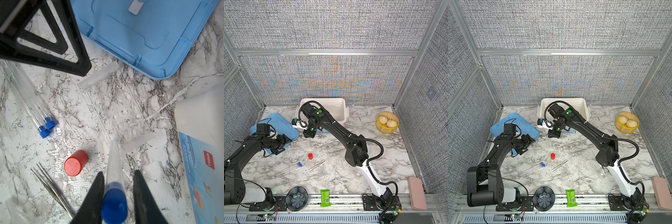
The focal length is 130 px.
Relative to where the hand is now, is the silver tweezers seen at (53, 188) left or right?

left

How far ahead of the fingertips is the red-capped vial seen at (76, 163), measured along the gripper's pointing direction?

8.1 centimeters

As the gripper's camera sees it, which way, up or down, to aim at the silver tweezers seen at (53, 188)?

down

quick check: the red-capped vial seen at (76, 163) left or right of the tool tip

left

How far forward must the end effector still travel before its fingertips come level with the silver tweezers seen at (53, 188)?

8.6 centimeters

